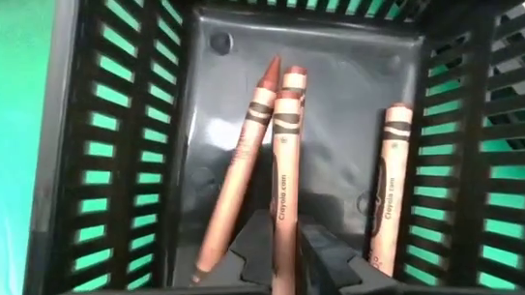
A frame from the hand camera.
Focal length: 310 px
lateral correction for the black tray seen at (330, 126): Right.
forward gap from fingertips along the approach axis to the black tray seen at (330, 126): 2.3 cm.
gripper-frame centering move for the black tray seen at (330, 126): 1.8 cm to the right / 3.1 cm up.
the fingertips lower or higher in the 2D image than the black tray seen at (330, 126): Lower.
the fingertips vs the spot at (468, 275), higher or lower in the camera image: Higher.
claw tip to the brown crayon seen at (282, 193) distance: 1.7 cm.
